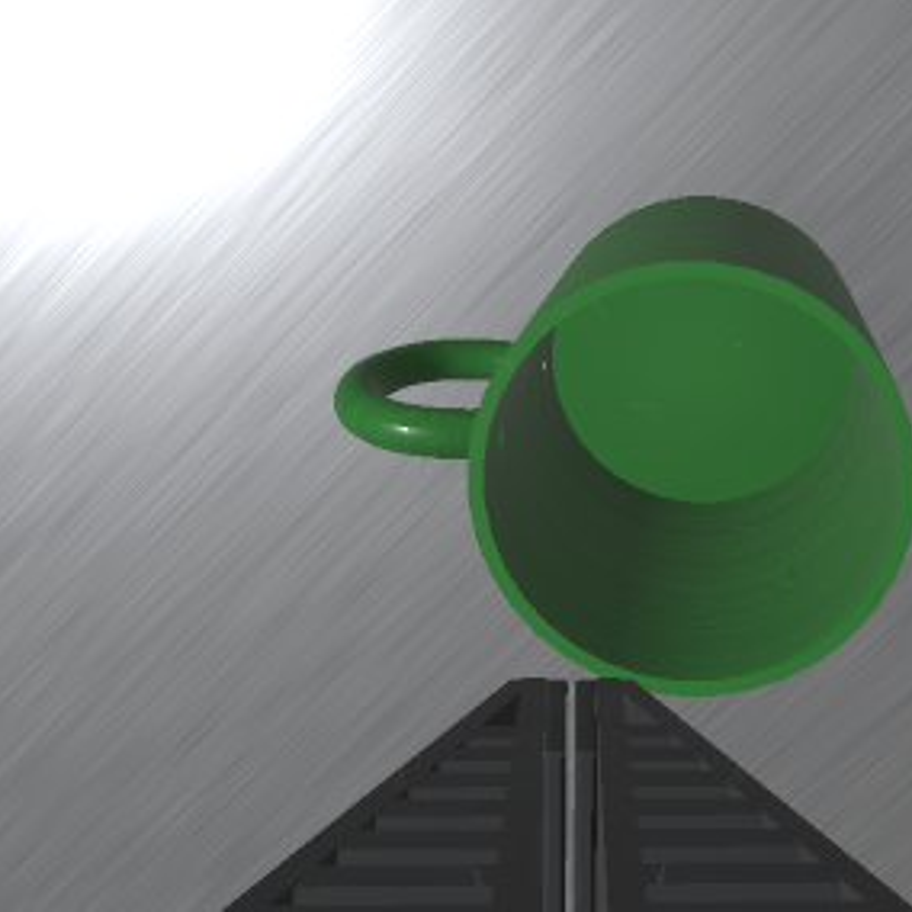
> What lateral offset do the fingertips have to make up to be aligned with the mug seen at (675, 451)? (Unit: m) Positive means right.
0.026
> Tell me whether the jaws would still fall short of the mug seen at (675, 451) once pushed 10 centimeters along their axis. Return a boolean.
true
